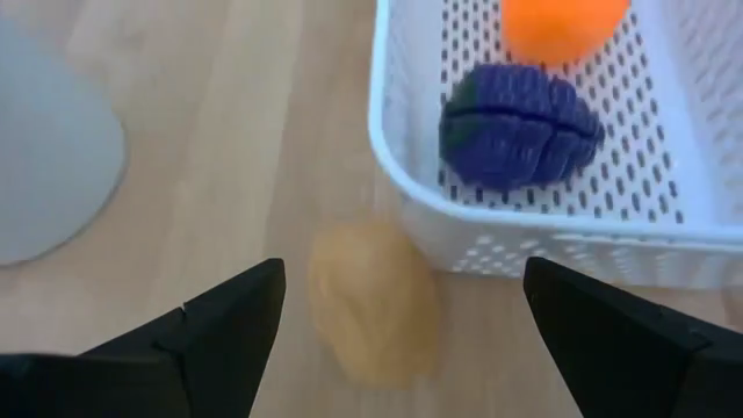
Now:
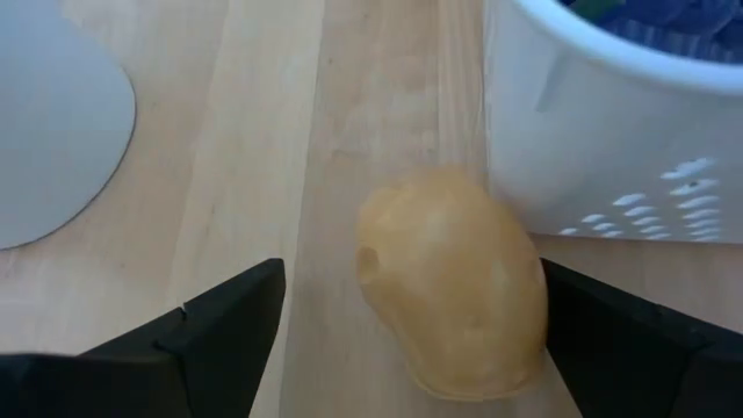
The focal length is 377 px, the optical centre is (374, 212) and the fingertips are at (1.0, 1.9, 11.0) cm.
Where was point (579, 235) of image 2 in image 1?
[466, 272]
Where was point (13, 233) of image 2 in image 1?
[13, 249]
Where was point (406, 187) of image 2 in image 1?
[345, 234]
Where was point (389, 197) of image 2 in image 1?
[333, 240]
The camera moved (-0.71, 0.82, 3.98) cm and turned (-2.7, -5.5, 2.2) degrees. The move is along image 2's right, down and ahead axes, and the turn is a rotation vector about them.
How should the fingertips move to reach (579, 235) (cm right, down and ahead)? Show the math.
Match in image 1: (466, 272)
Lens distortion: small
Corrected for the turn = (466, 272) rotated by (2.7, 5.5, -2.2) degrees = (507, 251)
Shift in x = 507 - 579 = -72 px
Pixels from centre = 507 - 374 = 133 px
Depth = (focal length × move right - pixels from centre × move ahead) / shift = (377 × (-0.71) - 133 × 3.98) / (-72) = (-267.67 - 529.34) / (-72) = -797.01 / (-72) = 11.1 cm
Right of the camera = (x - centre x) × depth / focal length = (579 - 374) × 11.1 / 377 = 6.0 cm
Down from the camera = (y - centre y) × depth / focal length = (235 - 212) × 11.1 / 377 = 0.7 cm
Offset = (right, down, depth) - fingertips = (6.0, 0.7, 11.1) - (1.0, 1.9, 11.0) = (5.0, -1.2, 0.1) cm
Between the fingers? no
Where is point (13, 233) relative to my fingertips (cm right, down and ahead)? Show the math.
Match in image 1: (13, 249)
Lens distortion: small
Corrected for the turn = (13, 249) rotated by (2.7, 5.5, -2.2) degrees = (79, 241)
Shift in x = 79 - 13 = 66 px
Pixels from centre = 79 - 374 = -295 px
Depth = (focal length × move right - pixels from centre × move ahead) / shift = (377 × (-0.71) - (-295) × 3.98) / 66 = (-267.67 - (-1174.1)) / 66 = 906.43 / 66 = 13.7 cm
Right of the camera ≈ -13.3 cm
Down from the camera ≈ 0.8 cm
Offset = (right, down, depth) - fingertips = (-13.3, 0.8, 13.7) - (1.0, 1.9, 11.0) = (-14.3, -1.1, 2.7) cm
Between the fingers? no
